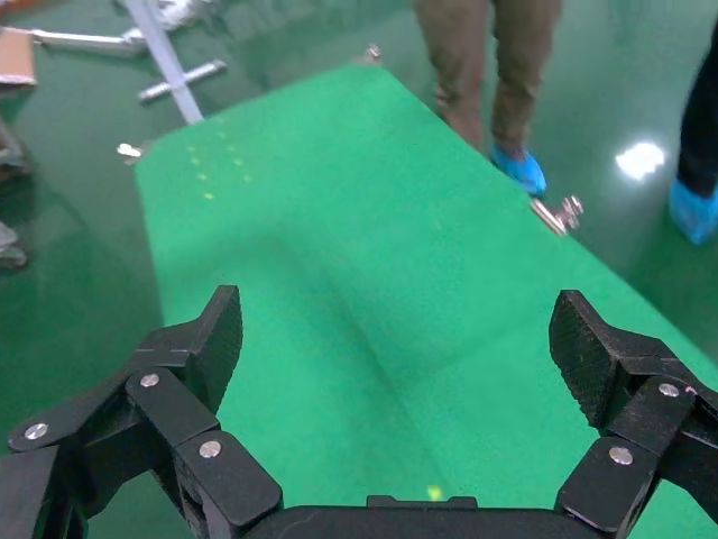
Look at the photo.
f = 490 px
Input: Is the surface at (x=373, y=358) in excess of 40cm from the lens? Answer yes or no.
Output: yes
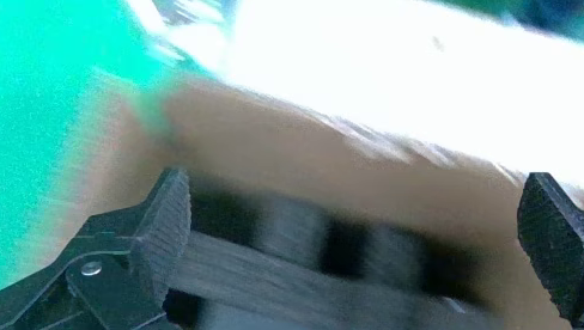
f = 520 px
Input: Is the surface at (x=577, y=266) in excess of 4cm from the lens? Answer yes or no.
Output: yes
